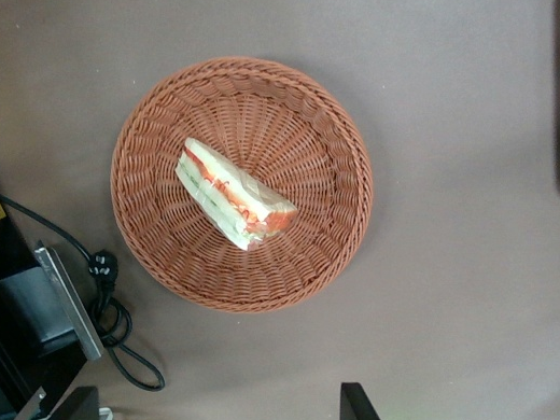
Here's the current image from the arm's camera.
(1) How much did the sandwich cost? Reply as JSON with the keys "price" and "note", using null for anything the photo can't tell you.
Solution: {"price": null, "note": "The photo does not show what the sandwich cost."}
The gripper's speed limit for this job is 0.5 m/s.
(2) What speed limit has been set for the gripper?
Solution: The gripper's speed limit is 0.5 m/s.
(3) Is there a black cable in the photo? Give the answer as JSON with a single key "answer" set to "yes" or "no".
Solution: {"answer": "yes"}
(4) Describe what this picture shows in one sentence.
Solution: A sandwich lies in a round woven basket on a plain grey surface, with a coiled black cable and some dark equipment at the left.
(5) Say how far the point at column 110, row 373 is from the basket @ column 153, row 247. No need to be exact.
Solution: 24 centimeters
